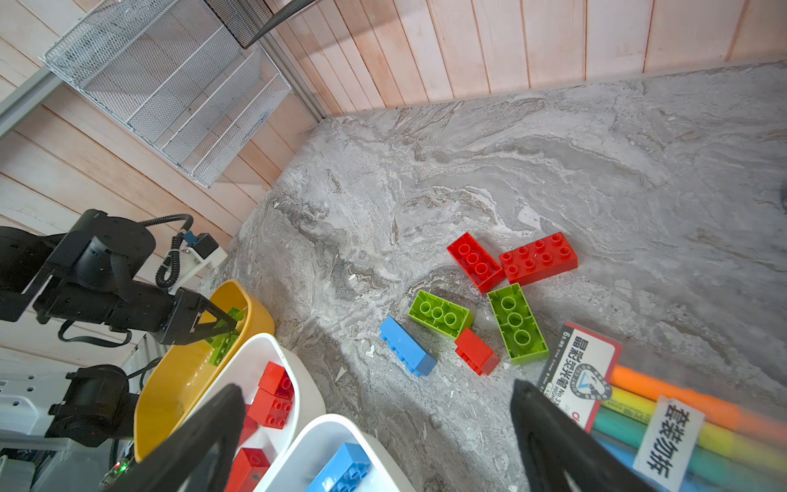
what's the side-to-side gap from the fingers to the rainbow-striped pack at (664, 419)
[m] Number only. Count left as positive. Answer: -0.194
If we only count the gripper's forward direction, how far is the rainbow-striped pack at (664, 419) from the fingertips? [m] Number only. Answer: 0.050
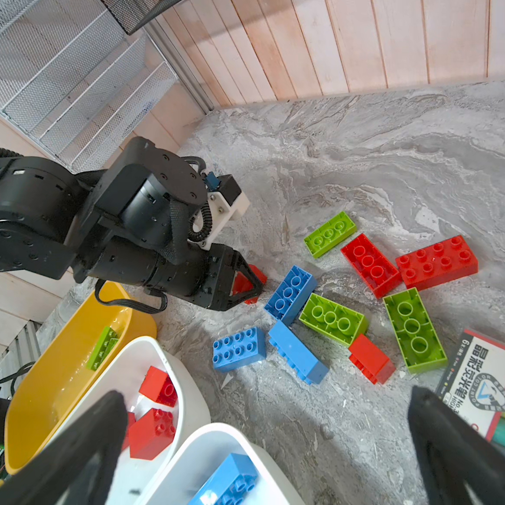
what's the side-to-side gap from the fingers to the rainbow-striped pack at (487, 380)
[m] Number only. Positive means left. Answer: -0.170
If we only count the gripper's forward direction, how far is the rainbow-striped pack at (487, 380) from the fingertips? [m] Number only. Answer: 0.087
